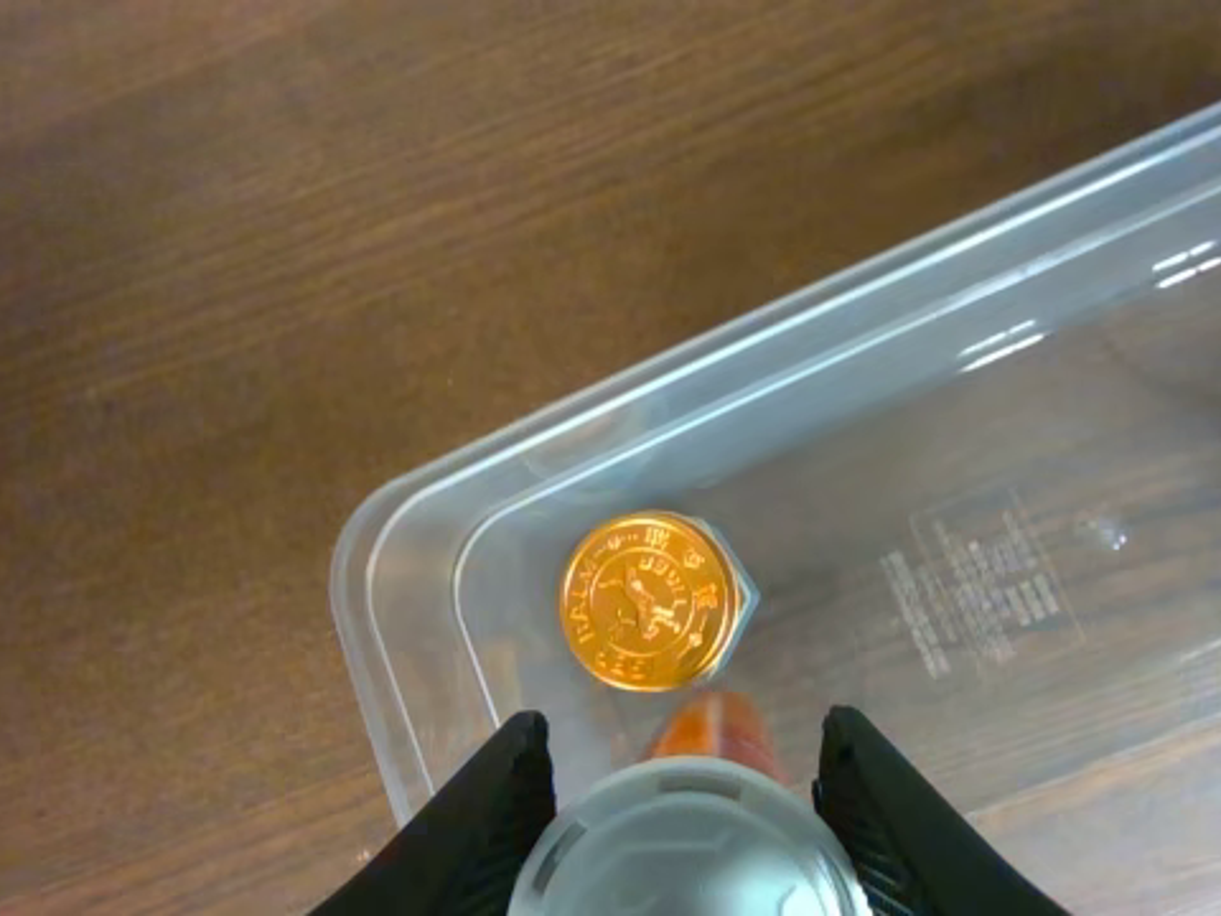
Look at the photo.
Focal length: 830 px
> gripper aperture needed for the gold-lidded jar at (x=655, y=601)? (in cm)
Probably around 4.0 centimetres.
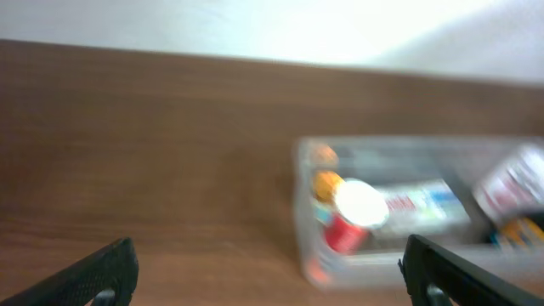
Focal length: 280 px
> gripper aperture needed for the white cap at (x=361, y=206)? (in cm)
Probably around 4.1 centimetres.
